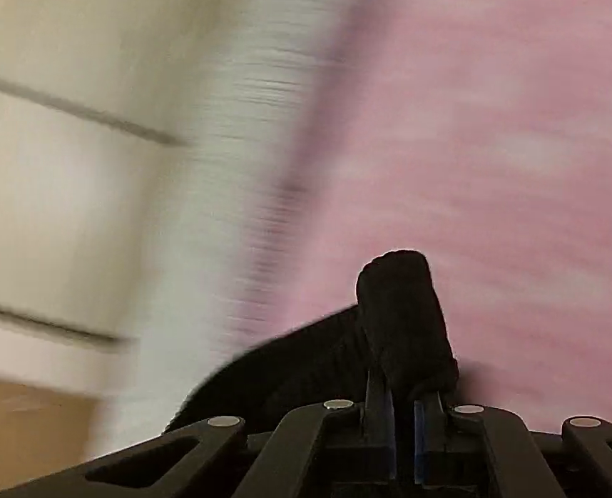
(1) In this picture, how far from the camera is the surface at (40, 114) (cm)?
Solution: 181.5
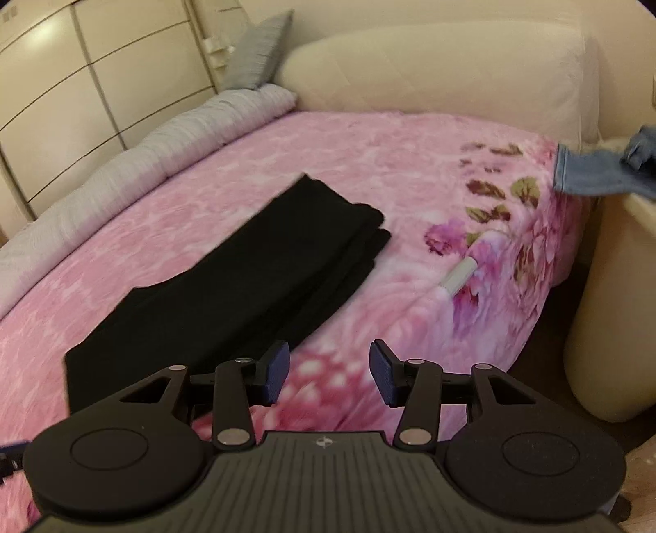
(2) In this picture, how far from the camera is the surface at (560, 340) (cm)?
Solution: 67.7
